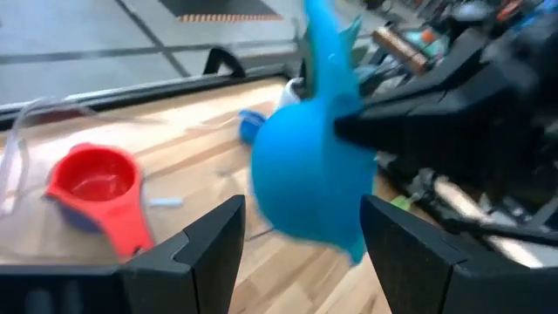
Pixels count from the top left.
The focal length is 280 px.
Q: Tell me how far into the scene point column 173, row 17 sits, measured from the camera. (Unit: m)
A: 2.398m.
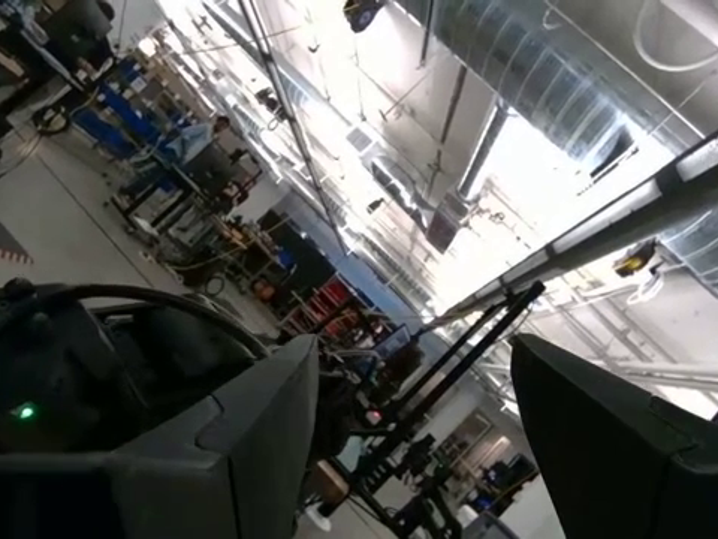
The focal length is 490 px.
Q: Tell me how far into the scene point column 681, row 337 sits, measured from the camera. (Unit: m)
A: 3.361m.
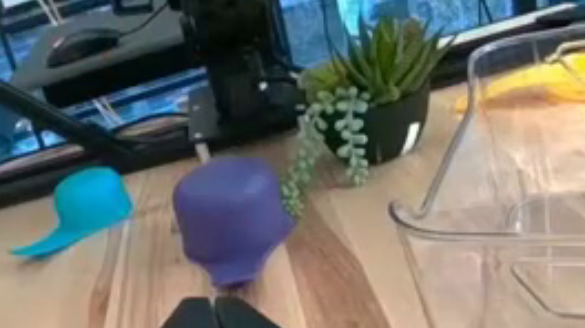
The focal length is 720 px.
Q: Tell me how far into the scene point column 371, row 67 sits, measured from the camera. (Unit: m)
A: 0.594m.
